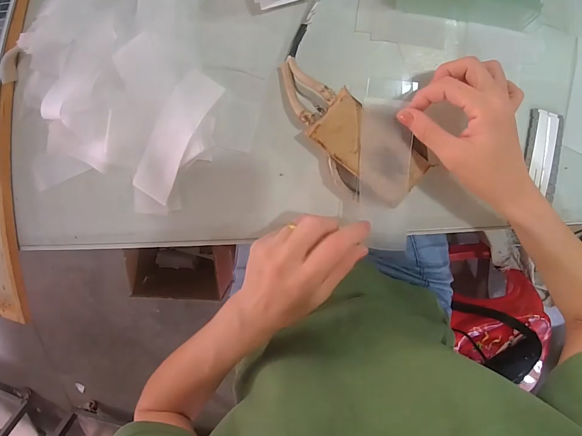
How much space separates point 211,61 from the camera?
1.062ft

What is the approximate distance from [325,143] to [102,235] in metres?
0.27

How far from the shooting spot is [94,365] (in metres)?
1.41

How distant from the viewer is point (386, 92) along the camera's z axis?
0.32 m

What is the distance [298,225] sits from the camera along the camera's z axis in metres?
0.28

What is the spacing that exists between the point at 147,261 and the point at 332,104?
0.93 m

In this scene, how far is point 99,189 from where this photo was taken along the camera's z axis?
357mm

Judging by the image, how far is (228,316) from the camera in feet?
1.09

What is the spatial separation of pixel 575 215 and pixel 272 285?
351mm

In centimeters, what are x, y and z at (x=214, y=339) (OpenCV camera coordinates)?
(-7.7, 11.6, 33.2)

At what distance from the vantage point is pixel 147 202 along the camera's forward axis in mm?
361

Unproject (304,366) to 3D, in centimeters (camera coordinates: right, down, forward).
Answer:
(0.9, 14.1, 32.7)

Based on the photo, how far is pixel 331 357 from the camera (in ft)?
1.09

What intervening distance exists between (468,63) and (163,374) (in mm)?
421

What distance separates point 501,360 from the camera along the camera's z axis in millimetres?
730

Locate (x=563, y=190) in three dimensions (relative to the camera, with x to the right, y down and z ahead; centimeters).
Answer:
(30.1, -3.2, 32.3)
